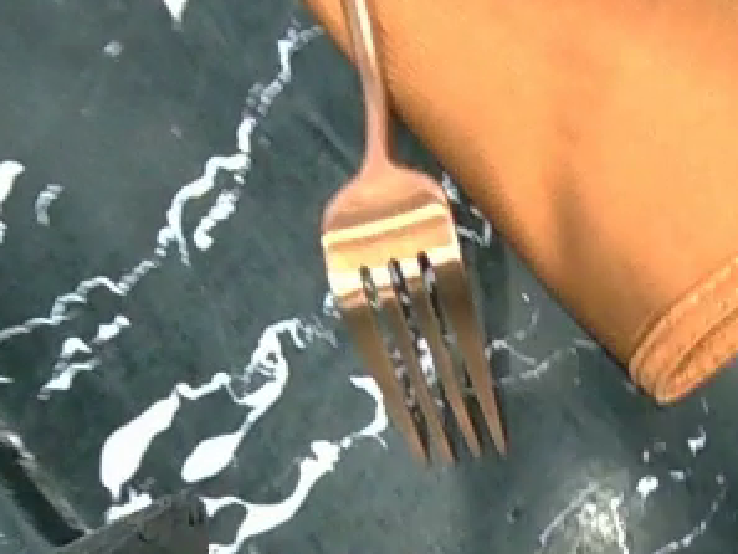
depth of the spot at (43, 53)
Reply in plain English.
The depth is 0.264 meters.

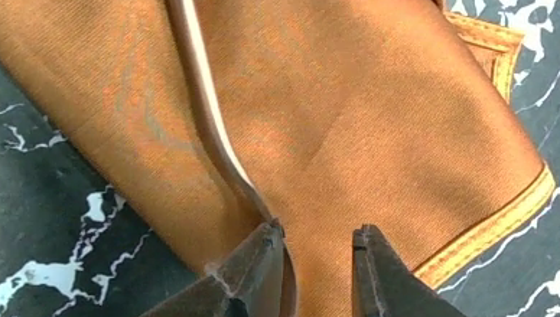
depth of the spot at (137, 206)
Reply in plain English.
The depth is 0.168 meters.

